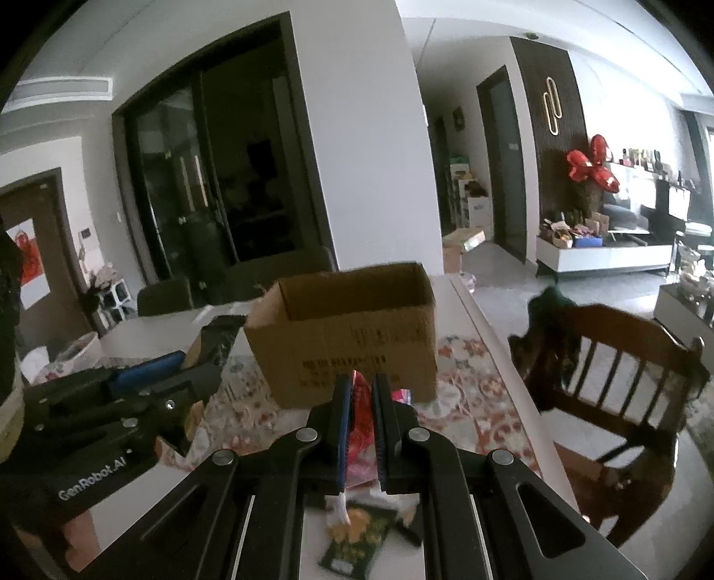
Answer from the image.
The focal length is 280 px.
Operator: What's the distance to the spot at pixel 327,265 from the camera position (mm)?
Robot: 800 mm
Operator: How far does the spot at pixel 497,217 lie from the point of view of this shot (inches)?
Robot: 121 in
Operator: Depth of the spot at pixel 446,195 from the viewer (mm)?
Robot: 3730 mm
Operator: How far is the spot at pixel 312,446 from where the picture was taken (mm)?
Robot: 72 mm
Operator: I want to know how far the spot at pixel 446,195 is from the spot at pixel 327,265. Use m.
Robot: 3.59 m
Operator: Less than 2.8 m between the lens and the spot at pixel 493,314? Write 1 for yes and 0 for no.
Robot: 1
